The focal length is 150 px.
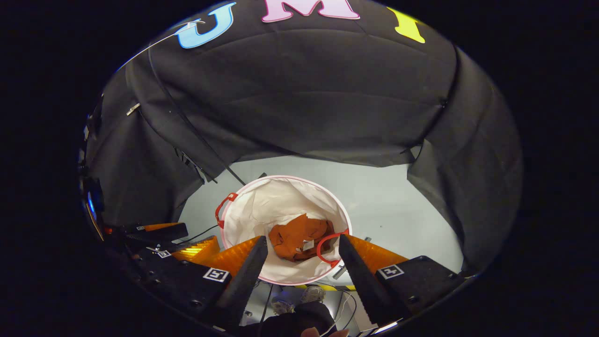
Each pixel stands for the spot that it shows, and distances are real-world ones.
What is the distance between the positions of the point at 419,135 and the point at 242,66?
40.77 inches

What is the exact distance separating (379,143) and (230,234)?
916 mm

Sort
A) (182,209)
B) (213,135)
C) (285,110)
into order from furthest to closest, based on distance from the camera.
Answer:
(182,209) > (213,135) > (285,110)

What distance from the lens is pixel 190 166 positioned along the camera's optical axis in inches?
38.98

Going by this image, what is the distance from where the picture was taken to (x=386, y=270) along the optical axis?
62mm

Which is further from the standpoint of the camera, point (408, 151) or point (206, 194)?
point (206, 194)

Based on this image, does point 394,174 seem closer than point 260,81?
No

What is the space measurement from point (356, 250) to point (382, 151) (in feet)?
3.06

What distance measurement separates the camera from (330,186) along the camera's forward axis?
0.92 meters

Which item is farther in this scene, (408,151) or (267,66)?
(408,151)

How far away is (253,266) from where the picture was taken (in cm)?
9.5

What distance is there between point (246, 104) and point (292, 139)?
335 millimetres

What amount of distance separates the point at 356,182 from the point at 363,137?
32.7cm

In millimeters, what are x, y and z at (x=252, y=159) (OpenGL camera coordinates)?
(-367, 106, -1084)

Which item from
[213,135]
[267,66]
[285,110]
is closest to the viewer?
[267,66]

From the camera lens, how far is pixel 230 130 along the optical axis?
782 mm

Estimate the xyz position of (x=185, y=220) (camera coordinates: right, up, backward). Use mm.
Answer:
(-1010, -482, -961)

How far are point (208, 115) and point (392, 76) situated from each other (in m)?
0.91

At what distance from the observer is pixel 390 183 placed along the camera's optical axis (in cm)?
88.4

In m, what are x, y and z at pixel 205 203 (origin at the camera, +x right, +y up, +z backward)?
(-0.790, -0.296, -1.035)

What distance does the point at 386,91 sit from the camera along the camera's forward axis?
48.7 centimetres

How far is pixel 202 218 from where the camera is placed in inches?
38.29

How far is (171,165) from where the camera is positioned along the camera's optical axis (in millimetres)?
823
